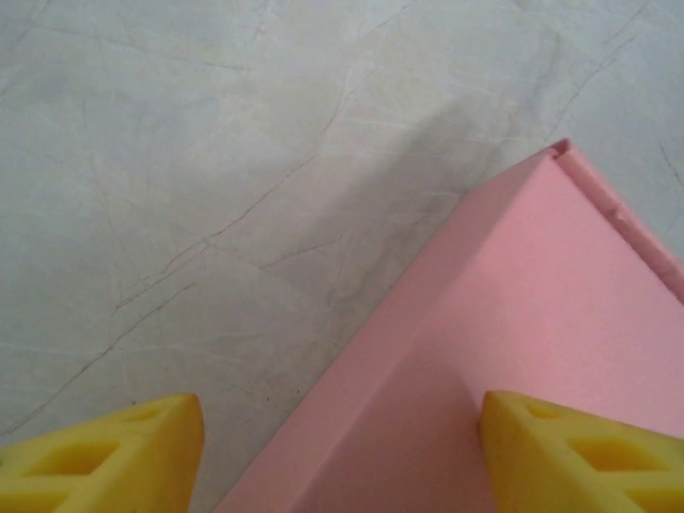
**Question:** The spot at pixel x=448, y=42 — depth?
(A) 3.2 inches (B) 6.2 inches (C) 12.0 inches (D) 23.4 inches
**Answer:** (B)

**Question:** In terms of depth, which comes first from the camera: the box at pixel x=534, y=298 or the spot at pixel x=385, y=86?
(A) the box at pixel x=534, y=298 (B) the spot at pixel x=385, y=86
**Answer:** (A)

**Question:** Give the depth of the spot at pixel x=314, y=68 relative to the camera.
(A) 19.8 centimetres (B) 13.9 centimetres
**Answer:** (B)

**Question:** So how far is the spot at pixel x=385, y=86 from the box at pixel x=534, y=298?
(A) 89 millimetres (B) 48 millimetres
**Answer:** (A)

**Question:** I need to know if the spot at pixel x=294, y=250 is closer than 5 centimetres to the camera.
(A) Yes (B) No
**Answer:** (B)

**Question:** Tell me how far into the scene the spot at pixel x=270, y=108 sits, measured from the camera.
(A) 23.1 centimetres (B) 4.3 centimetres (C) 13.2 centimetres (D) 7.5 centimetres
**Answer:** (C)

